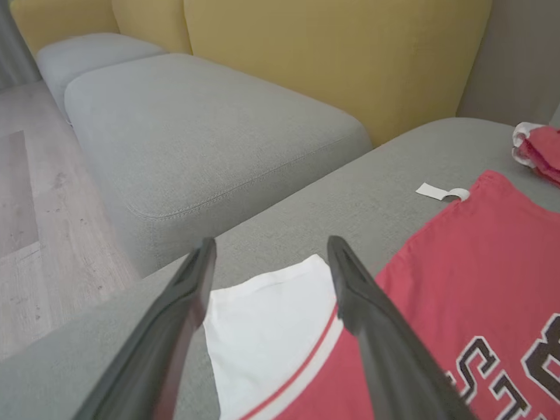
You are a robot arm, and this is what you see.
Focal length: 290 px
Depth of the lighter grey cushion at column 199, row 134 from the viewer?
roughly 58.0 centimeters

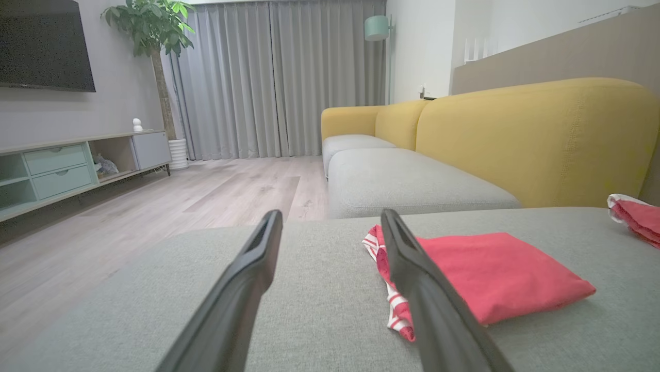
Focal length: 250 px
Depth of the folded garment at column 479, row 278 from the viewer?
roughly 26.4 centimeters

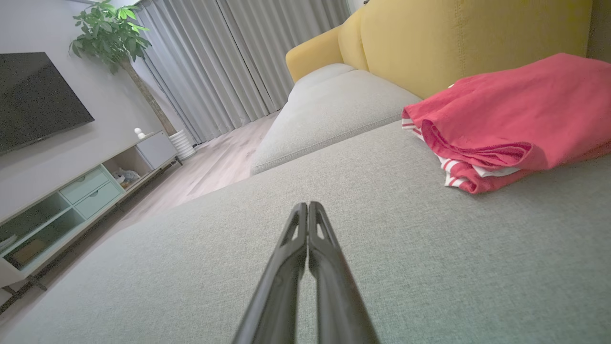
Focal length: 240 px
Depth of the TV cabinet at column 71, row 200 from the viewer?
roughly 171.4 centimeters

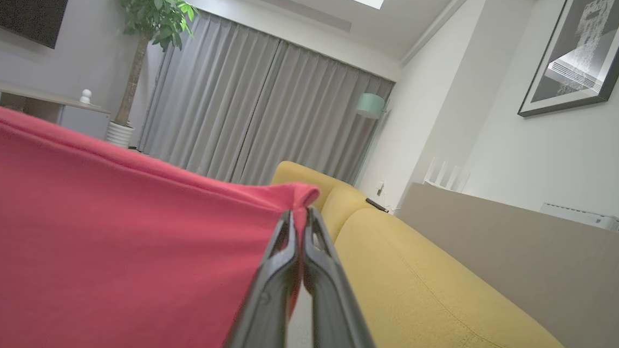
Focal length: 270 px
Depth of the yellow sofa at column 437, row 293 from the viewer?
roughly 50.1 centimeters

